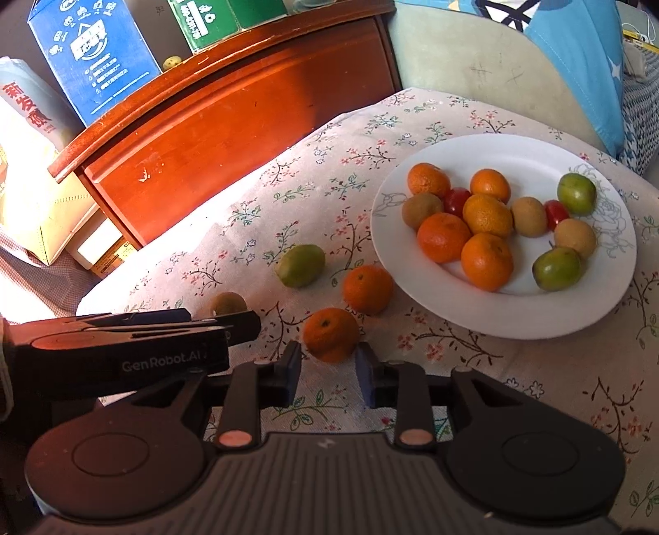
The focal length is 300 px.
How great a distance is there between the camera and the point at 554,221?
0.513 feet

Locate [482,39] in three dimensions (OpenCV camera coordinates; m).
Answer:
(0.174, -0.263, 0.228)

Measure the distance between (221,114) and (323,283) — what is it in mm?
251

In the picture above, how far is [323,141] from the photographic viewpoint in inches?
13.63

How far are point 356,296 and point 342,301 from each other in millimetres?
28

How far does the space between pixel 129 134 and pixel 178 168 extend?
78 mm

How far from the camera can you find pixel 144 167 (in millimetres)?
302

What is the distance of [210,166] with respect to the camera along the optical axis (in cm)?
34.5

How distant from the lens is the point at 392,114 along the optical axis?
34.3cm

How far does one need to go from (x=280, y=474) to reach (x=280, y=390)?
0.154 ft

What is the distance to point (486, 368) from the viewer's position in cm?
13.9

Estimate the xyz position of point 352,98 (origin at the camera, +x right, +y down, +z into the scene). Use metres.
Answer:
(0.039, -0.249, 0.377)

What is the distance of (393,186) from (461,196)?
6.0 centimetres

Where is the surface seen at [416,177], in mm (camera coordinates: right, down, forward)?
(67, -71, 207)

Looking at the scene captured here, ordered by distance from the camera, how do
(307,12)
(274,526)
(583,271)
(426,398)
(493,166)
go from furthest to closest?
(307,12)
(493,166)
(583,271)
(426,398)
(274,526)

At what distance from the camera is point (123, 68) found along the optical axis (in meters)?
0.28

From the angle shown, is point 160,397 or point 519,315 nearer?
point 160,397

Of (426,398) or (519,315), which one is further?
(519,315)

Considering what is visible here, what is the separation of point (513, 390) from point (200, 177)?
379 millimetres

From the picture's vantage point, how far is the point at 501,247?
5.81 inches

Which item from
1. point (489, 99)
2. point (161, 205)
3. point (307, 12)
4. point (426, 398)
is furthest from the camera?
point (161, 205)

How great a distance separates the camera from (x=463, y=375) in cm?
8.0

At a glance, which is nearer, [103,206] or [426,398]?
[426,398]
